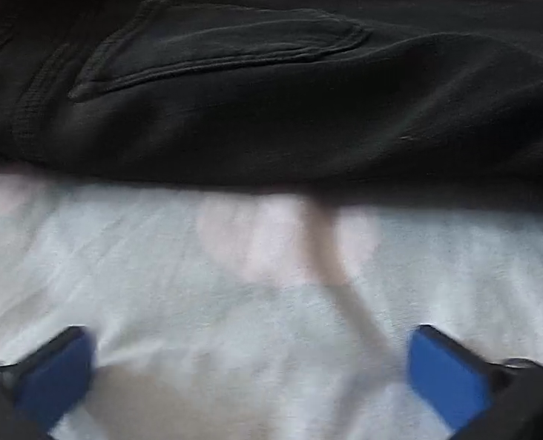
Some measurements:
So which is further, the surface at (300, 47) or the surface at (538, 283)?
surface at (300, 47)
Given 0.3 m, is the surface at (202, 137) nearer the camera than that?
yes
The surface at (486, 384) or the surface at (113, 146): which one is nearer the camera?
surface at (486, 384)
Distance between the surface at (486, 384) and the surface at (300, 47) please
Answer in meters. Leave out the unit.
0.155
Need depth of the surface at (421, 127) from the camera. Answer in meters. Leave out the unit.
0.176
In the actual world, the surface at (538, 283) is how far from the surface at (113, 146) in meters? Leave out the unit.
0.157
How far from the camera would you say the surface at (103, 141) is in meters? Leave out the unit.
0.199
